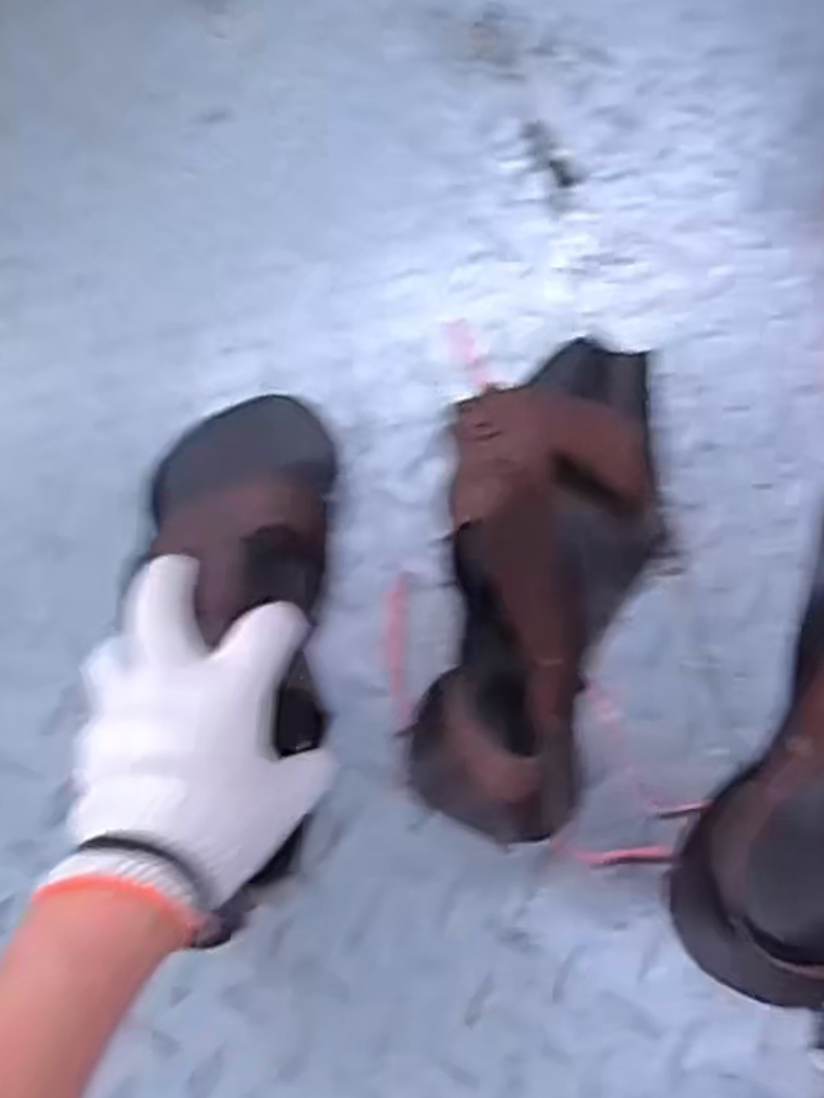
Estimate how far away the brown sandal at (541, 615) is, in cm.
47.9
